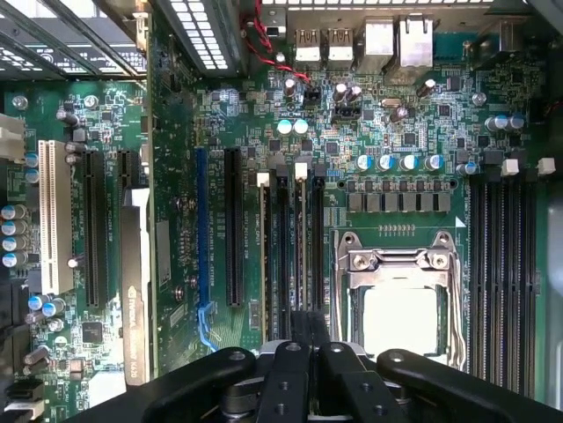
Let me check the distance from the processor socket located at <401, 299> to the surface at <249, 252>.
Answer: 93 mm
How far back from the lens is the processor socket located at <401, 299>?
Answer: 200 mm
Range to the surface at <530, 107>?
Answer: 204 mm
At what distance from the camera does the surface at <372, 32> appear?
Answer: 174 mm
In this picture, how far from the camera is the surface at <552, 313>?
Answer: 204 mm
